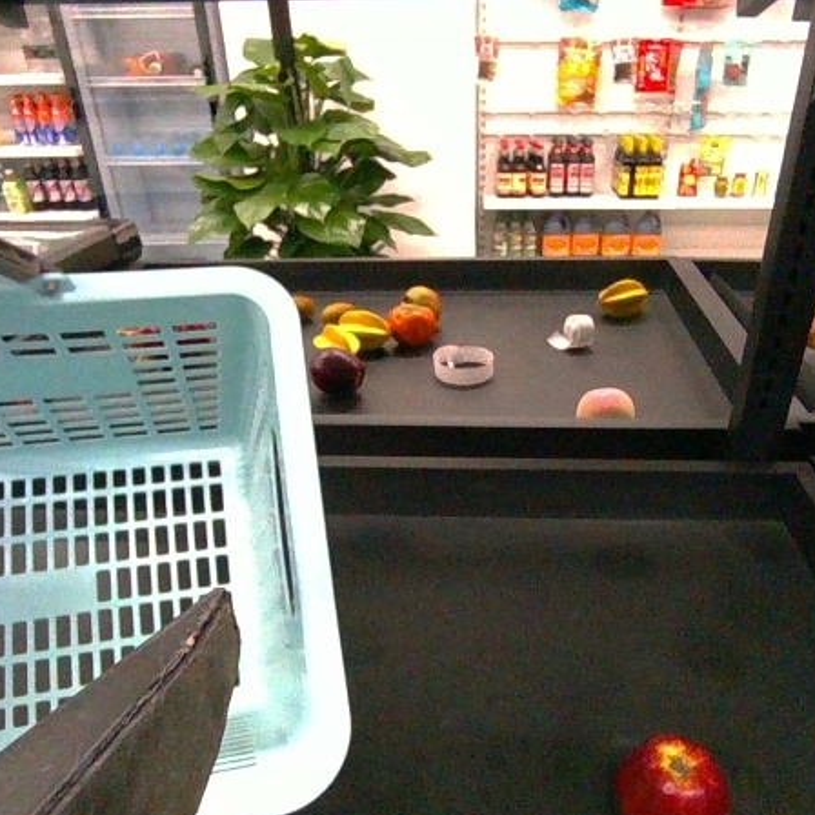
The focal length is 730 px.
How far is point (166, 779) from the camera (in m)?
0.08
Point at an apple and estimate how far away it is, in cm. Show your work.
Pixel: (672, 795)
Edges: (615, 797), (728, 797)
Span in the image = 728 - 615 = 113 px
True span: about 7.6 cm
Depth = focal length * true span / span in the image = 730 * 7.6 / 113 = 49.1 cm
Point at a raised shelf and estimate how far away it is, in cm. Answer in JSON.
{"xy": [512, 390], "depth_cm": 114.4}
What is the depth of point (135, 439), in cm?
50.8
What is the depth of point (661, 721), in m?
0.61
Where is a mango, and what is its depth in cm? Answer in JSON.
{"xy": [362, 330], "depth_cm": 126.1}
